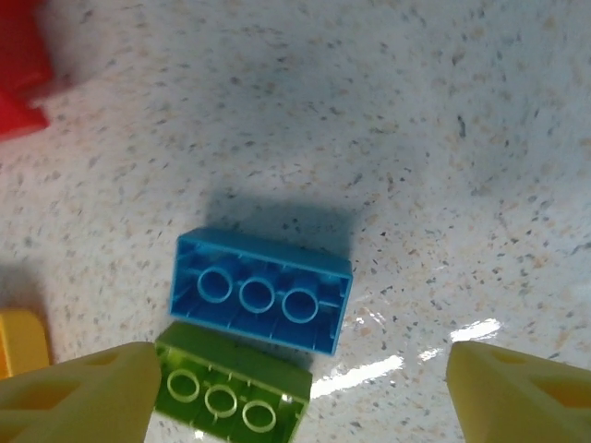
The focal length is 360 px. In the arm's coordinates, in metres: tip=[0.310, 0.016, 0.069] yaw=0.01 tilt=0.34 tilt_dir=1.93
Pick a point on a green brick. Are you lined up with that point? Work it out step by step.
Green brick: at (236, 395)
Going straight down, the gripper lands at: (314, 308)
Gap right in the picture ≈ -0.029 m
Gap up in the picture ≈ -0.036 m
Picture right, in the arm's axes = (cos(yaw), sin(yaw)) = (cos(0.01), sin(0.01)) = (1.000, 0.010)
Picture up, in the arm's axes = (-sin(yaw), cos(yaw)) = (-0.010, 1.000)
Move = gap right × picture right + gap up × picture up = -0.029 × (1.000, 0.010) + (-0.036) × (-0.010, 1.000) = (-0.029, -0.036) m
New position = tip + move = (0.310, 0.016) + (-0.029, -0.036) = (0.281, -0.020) m
Distance to move = √((-0.029)² + (-0.036)²) = 0.046 m
Lined up (within 0.02 m)? 0.046 ≥ 0.02, so no
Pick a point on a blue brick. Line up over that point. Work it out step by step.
Blue brick: at (260, 291)
Going straight down, the gripper lands at: (314, 308)
Gap right in the picture ≈ -0.020 m
Gap up in the picture ≈ 0.004 m
Picture right, in the arm's axes = (cos(yaw), sin(yaw)) = (cos(0.01), sin(0.01)) = (1.000, 0.010)
Picture up, in the arm's axes = (-sin(yaw), cos(yaw)) = (-0.010, 1.000)
Move = gap right × picture right + gap up × picture up = -0.020 × (1.000, 0.010) + 0.004 × (-0.010, 1.000) = (-0.020, 0.004) m
New position = tip + move = (0.310, 0.016) + (-0.020, 0.004) = (0.290, 0.020) m
Distance to move = √((-0.020)² + 0.004²) = 0.02040 m
Lined up before moving (within 0.02 m)? 0.02040 ≥ 0.02, so no
